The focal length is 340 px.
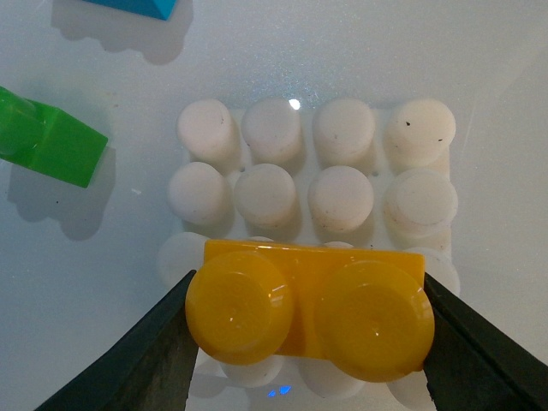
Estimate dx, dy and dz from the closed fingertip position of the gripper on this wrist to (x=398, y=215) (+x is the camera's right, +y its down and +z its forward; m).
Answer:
(0.040, -0.019, 0.030)

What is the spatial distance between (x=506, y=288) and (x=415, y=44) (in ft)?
0.42

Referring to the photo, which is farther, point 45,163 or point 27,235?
point 27,235

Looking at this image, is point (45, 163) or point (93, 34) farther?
point (93, 34)

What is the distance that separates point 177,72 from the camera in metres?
0.20

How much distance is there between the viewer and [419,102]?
138 mm

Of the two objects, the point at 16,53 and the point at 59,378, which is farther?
the point at 16,53

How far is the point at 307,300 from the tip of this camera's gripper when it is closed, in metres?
0.01

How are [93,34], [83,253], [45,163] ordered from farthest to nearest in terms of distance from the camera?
[93,34]
[83,253]
[45,163]

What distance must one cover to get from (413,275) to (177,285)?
0.06 meters

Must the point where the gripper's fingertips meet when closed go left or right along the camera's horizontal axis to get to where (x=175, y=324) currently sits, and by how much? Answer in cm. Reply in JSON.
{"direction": "left", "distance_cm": 3.1}

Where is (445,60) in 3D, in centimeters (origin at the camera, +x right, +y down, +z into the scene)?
(8.8, -7.6, 17.2)

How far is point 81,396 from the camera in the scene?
0.06 metres

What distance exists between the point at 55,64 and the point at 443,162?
22.9 cm

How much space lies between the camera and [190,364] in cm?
8.8

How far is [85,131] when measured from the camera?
0.562ft

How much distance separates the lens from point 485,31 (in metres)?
0.17

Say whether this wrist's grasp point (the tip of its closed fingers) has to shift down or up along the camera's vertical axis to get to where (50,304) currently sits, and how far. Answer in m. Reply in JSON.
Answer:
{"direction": "down", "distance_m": 0.030}

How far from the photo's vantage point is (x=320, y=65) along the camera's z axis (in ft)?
0.60

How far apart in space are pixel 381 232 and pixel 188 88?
13.1 centimetres

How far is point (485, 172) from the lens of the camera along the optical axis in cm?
15.8

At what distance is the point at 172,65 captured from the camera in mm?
197

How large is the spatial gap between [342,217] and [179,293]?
0.240 ft

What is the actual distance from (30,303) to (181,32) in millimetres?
175

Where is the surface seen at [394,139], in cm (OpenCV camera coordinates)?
(5.0, -2.9, 14.0)

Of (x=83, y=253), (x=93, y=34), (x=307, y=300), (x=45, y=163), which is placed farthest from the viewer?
(x=93, y=34)

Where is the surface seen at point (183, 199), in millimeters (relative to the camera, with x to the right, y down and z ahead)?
(-39, -5, 148)
